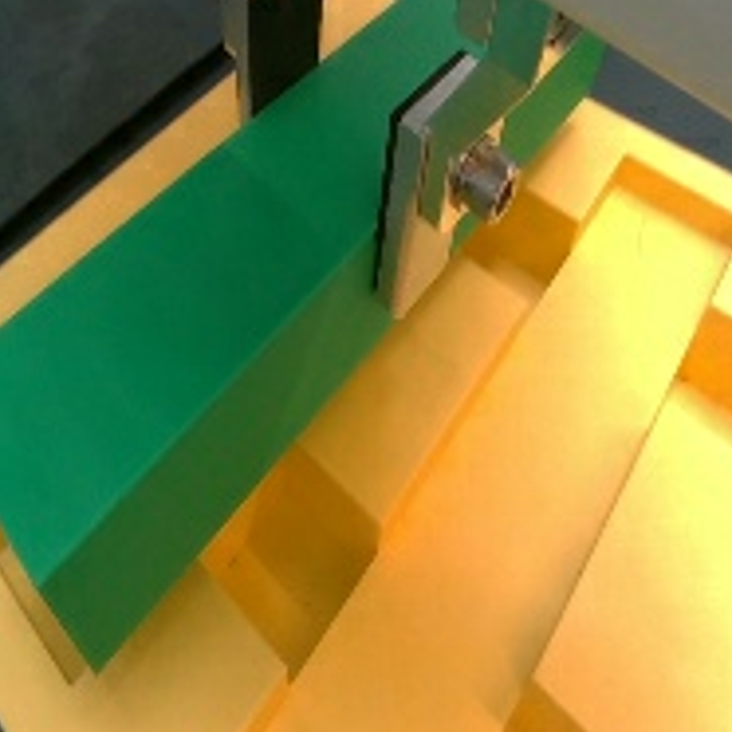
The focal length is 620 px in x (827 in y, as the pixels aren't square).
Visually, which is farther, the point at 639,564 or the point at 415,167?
the point at 639,564

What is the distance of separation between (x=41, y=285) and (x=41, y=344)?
89mm

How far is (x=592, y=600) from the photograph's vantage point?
5.69 inches

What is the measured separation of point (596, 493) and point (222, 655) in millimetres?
99

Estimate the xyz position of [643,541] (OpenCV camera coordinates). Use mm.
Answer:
(64, 30, 152)

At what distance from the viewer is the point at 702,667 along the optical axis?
0.139 metres

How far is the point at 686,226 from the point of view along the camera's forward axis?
21.5 cm

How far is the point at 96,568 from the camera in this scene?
0.095 m

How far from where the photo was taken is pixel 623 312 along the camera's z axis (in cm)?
19.6

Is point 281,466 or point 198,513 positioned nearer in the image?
point 198,513

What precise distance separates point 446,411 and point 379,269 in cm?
4.8

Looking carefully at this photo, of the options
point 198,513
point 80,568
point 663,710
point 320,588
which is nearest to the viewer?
point 80,568

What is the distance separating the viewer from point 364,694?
0.462 feet

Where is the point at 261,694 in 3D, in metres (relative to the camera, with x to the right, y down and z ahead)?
(-0.022, 0.052, 0.130)

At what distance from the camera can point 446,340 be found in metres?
0.176

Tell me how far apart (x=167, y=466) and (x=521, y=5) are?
7.9 cm

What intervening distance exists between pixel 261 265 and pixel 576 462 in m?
0.099

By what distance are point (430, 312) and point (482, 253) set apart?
0.179ft

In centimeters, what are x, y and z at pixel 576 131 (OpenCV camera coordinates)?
(7.3, -6.2, 22.2)

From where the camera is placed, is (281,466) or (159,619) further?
(281,466)

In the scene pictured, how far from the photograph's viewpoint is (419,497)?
164 mm

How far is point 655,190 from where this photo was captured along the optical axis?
8.54 inches

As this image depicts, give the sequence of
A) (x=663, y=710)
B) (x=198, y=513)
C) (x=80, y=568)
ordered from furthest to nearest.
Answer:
(x=663, y=710)
(x=198, y=513)
(x=80, y=568)
